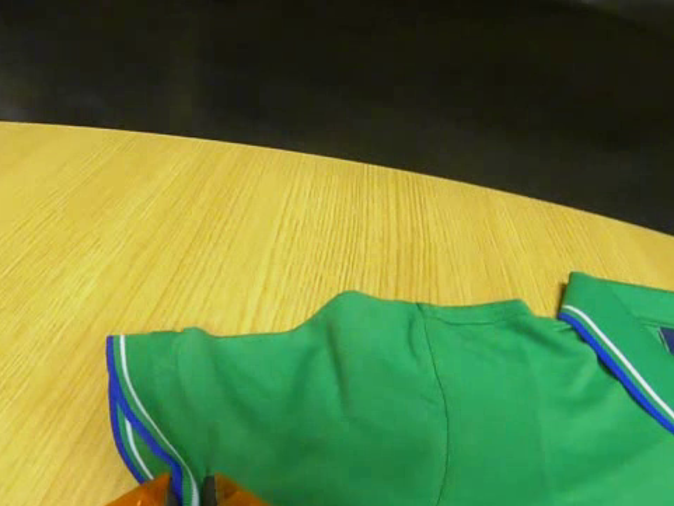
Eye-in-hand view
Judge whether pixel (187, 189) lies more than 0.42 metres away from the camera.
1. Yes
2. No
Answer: 2
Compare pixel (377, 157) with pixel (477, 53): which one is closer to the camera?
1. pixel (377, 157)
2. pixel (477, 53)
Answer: 2
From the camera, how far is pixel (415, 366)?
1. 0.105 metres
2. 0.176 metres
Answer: 2
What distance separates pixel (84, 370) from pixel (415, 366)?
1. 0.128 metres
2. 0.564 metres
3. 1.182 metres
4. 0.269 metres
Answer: 1
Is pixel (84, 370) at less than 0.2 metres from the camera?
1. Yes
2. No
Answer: 1
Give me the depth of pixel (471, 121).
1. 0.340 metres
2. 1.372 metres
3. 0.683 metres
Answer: 1
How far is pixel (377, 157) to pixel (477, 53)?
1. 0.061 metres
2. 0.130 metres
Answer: 2
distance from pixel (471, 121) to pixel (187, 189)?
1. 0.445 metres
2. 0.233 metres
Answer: 2
